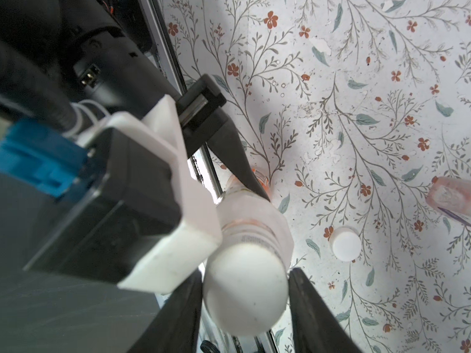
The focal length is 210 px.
Do you know how far the fingertips are from the white cap near x=346, y=242? Roughly is fine.
=> 23 centimetres
